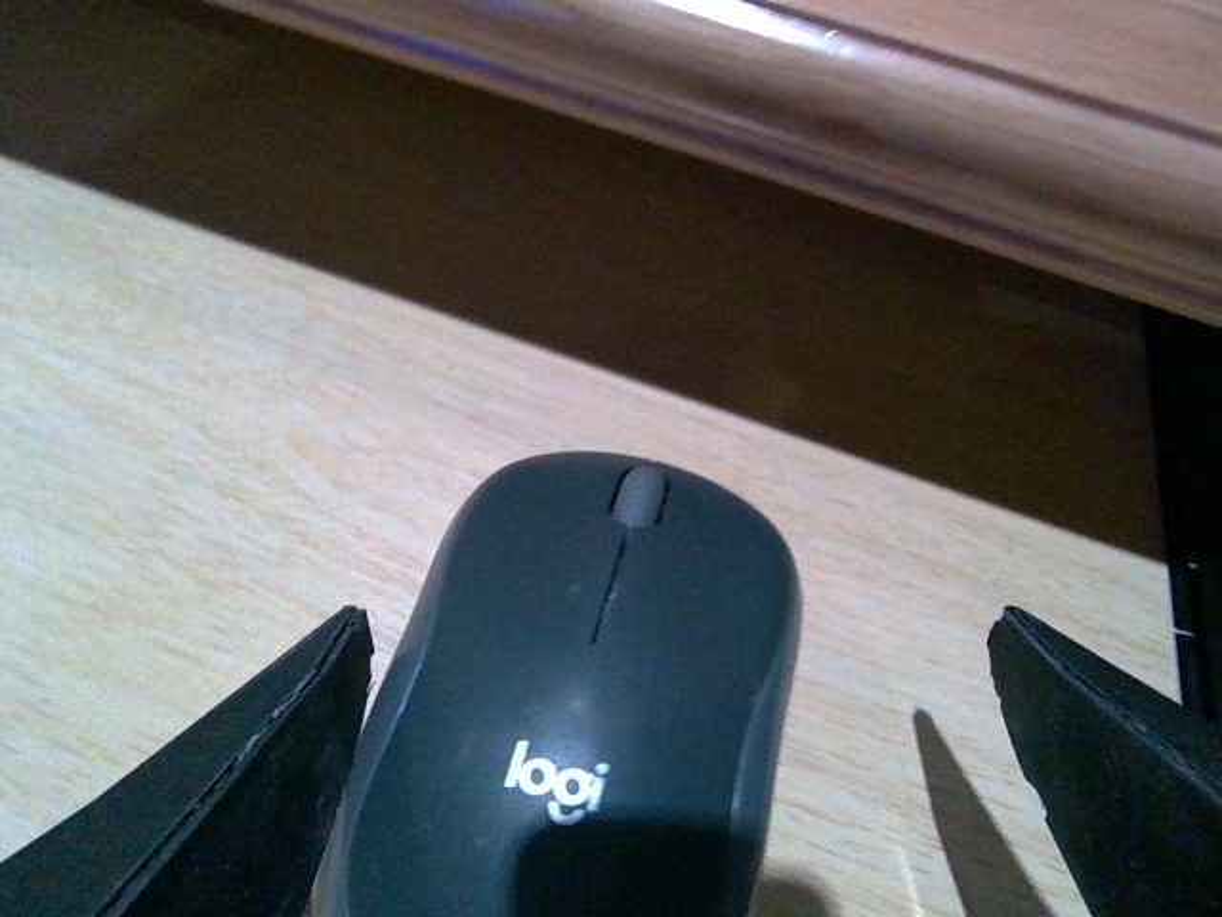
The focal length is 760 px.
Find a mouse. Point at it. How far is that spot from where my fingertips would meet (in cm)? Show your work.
Where the fingertips would meet: at (671, 638), depth ≈ 10.0 cm
Mouse: at (569, 740), depth ≈ 9.1 cm
Forward = object depth - fingertip depth = 9.1 - 10.0 = -0.9 cm
Right of the fingertips ≈ -1.3 cm
Down from the fingertips ≈ 1.0 cm
Straight-line distance = √(forward² + right² + down²) = √((-0.9)² + (-1.3)² + 1.0²) = 1.9 cm
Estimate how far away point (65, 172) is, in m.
0.183
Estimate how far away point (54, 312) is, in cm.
16.0
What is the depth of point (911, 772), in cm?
12.7
